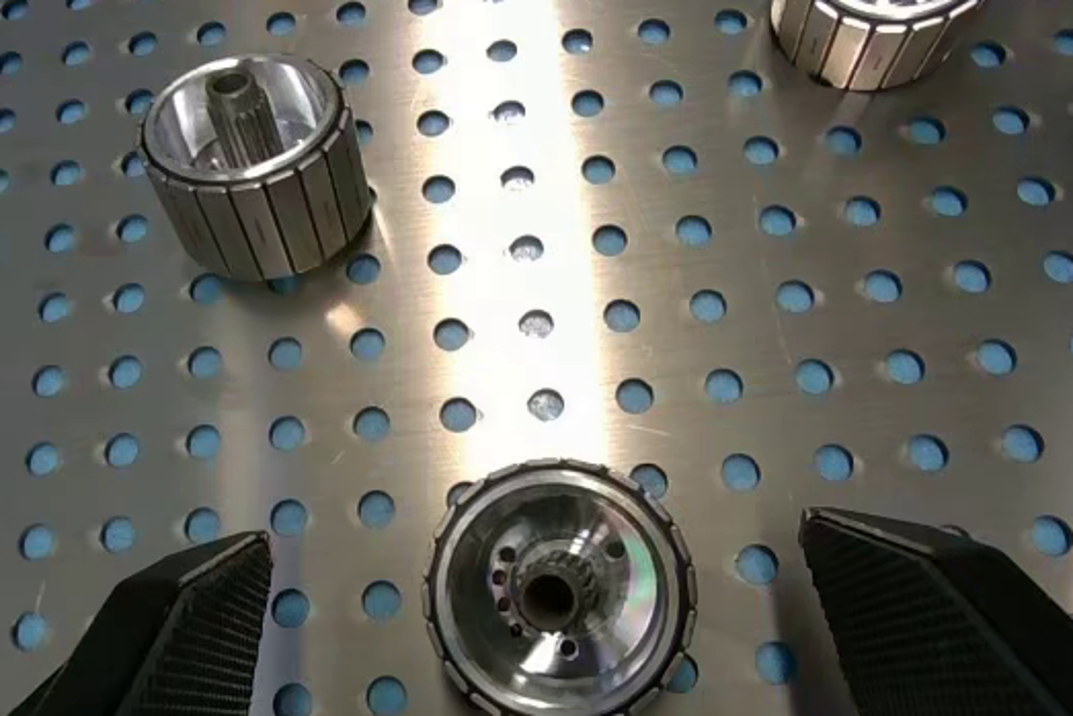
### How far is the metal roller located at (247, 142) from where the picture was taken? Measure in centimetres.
Looks like 13.4 cm.

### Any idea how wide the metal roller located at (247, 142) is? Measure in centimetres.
I'd say 3.4 cm.

